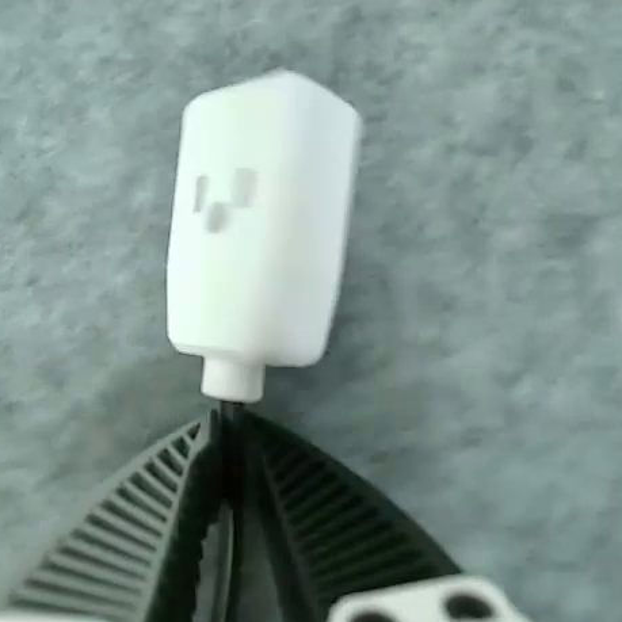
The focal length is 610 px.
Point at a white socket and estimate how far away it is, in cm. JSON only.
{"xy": [258, 224], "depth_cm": 10.0}
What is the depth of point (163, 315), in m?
0.128
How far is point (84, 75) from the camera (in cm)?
14.5
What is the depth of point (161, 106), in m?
0.139
